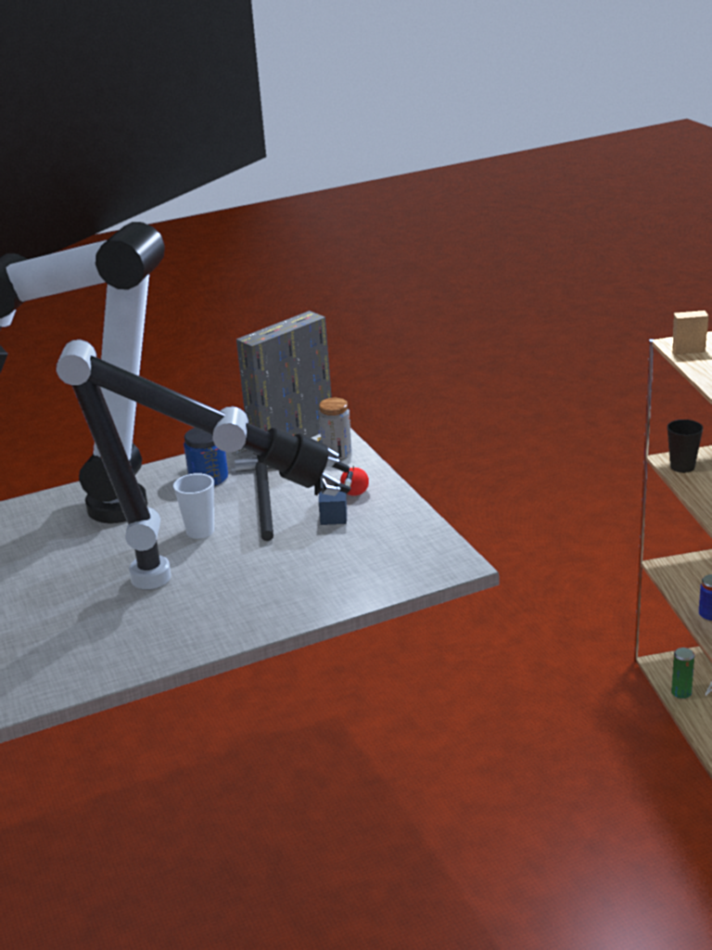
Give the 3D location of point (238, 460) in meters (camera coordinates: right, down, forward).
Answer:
(-0.250, -0.031, 2.848)

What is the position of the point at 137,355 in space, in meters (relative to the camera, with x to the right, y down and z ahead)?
(-0.417, -0.228, 2.551)

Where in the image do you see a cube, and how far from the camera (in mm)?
(333, 508), 2629 mm

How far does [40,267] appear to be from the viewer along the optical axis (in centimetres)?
250.9

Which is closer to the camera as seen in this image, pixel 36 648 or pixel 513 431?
pixel 36 648

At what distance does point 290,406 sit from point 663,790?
4.314 ft

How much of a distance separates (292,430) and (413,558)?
1.777ft

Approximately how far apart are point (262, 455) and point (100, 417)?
0.289m

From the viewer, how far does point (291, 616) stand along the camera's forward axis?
2.381 m

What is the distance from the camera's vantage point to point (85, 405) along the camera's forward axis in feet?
7.582

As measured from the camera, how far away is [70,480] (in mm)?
4783

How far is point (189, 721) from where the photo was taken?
3571 millimetres

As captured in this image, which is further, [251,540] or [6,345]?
[6,345]

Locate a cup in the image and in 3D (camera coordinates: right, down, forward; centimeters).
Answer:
(197,504), at (-30.8, 5.7, 258.3)

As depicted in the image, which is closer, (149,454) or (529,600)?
(529,600)

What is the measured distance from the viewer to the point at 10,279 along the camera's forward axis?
254.1cm

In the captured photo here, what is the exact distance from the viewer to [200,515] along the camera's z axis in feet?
8.530

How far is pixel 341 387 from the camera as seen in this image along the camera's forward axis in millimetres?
5314

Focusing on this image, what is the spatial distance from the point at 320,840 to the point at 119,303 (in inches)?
55.60
